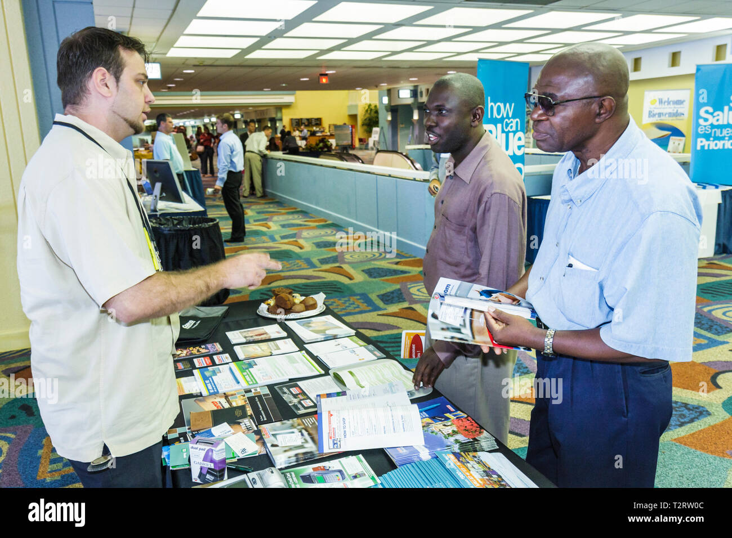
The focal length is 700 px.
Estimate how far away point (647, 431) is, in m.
1.417
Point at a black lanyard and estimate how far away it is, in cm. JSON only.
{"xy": [135, 197], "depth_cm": 144.6}
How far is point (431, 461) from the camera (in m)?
1.415
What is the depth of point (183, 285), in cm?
137.6
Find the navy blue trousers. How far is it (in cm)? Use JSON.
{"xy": [598, 421], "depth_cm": 144.7}
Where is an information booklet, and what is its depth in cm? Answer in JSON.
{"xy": [443, 434], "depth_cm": 151.3}
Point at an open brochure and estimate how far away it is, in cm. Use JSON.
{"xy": [469, 312], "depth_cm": 146.5}
